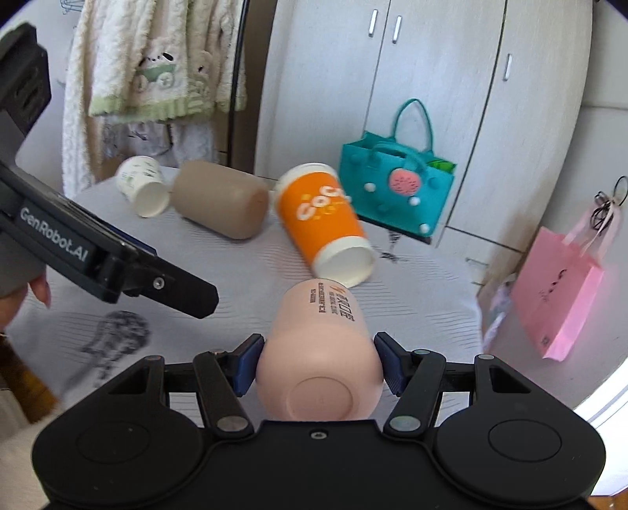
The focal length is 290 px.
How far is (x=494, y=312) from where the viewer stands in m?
0.911

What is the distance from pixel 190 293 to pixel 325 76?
87.5 centimetres

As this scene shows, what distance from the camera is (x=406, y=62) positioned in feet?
2.183

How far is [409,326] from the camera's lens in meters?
0.268

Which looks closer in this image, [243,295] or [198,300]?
[198,300]

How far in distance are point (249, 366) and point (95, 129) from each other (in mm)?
1032

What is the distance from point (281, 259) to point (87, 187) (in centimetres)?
88.4

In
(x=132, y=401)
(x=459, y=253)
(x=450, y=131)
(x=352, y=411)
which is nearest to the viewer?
(x=132, y=401)

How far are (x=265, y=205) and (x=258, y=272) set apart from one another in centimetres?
8.5

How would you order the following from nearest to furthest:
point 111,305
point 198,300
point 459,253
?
point 198,300 < point 111,305 < point 459,253

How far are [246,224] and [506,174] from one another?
2.882ft

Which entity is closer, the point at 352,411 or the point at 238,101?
the point at 352,411

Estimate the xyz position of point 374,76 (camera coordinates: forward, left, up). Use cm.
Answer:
(71.7, -16.8, 58.8)

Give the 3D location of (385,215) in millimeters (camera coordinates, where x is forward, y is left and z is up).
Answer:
(772, -184, 160)

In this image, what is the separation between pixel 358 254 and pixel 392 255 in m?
0.113

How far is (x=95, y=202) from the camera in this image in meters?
0.343

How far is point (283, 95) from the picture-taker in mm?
809

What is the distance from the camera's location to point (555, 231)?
72.4 centimetres

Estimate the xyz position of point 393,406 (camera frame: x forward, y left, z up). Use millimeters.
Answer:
(186, -53, -93)

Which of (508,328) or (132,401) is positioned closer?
(132,401)

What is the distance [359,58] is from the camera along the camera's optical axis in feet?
2.267

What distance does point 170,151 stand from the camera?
3.761 feet

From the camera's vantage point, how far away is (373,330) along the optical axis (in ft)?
0.841
